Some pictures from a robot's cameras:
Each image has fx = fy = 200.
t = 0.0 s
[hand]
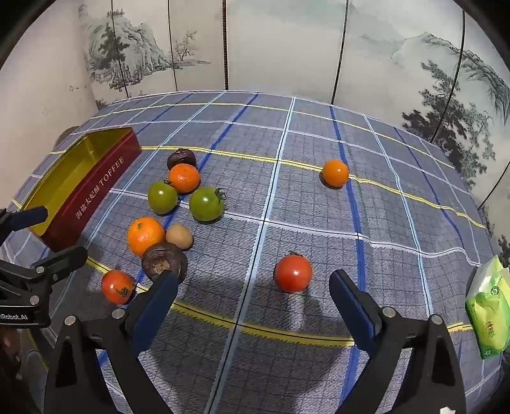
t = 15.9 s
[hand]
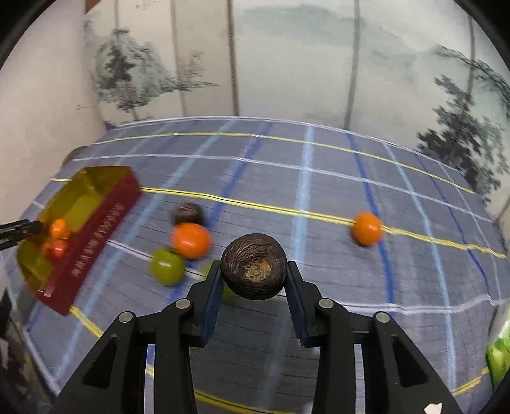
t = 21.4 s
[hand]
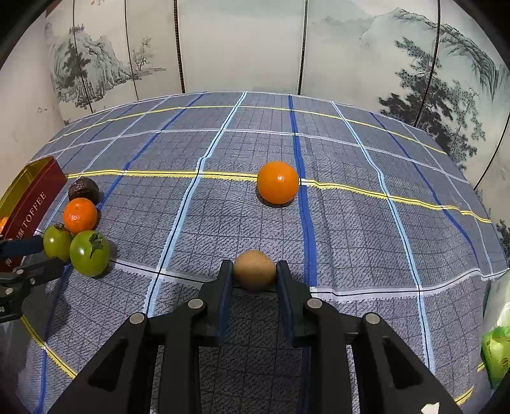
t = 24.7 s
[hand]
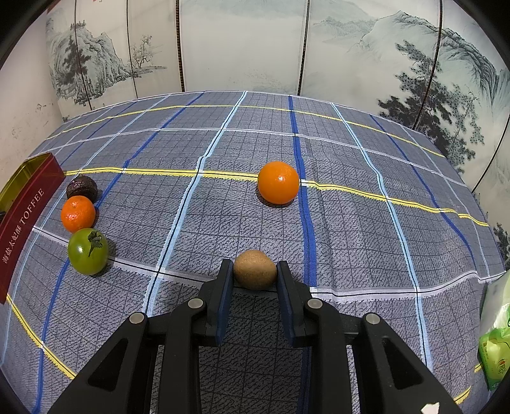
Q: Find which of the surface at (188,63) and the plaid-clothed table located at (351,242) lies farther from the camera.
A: surface at (188,63)
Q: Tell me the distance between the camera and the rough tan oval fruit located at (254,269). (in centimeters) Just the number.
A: 10.7
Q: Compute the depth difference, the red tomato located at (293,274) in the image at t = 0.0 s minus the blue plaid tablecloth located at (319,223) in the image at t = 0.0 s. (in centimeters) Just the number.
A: -6.0
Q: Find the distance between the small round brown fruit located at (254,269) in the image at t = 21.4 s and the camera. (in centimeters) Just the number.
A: 10.7
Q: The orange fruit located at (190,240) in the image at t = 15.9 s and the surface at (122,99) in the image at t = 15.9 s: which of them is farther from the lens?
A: surface at (122,99) in the image at t = 15.9 s
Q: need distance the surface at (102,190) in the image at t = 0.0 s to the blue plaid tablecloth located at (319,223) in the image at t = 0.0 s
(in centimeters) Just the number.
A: 29.8
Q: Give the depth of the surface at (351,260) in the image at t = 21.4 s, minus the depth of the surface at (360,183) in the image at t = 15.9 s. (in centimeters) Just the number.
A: -14.9
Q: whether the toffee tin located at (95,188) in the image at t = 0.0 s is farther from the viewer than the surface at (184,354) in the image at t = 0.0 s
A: yes
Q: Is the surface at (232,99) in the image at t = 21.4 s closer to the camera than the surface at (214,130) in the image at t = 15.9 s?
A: yes
